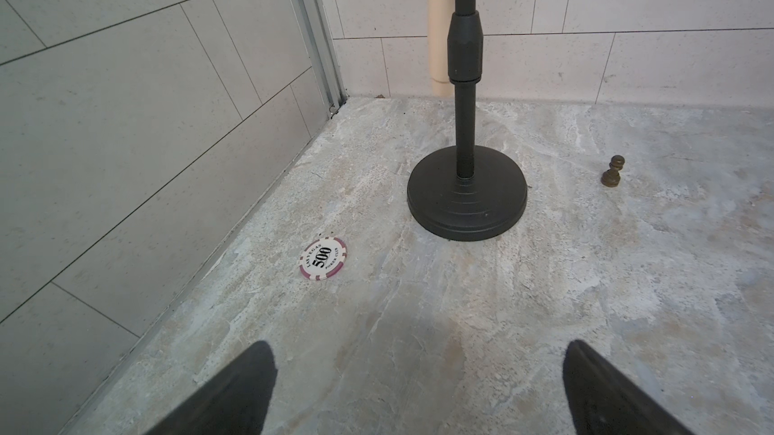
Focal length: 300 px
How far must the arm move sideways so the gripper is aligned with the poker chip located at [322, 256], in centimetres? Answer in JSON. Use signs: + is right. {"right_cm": -8.3}
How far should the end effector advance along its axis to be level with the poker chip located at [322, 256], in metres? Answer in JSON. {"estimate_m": 0.140}
